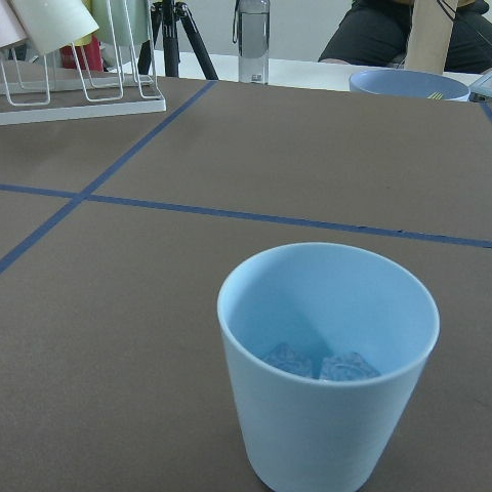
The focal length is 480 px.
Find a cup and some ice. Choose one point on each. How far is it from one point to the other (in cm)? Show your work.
Cup: at (326, 299), depth ≈ 20.7 cm
Ice: at (350, 366), depth ≈ 20.7 cm
Gap in the image plane ≈ 3.1 cm
Depth gap = 20.7 - 20.7 = 0.0 cm
Straight-line distance = sqrt(gap in the image plane^2 + depth gap^2) = sqrt(3.1^2 + 0.0^2) = 3.1 cm
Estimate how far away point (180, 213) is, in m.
0.388
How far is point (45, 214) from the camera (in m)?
0.379
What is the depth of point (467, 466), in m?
0.210
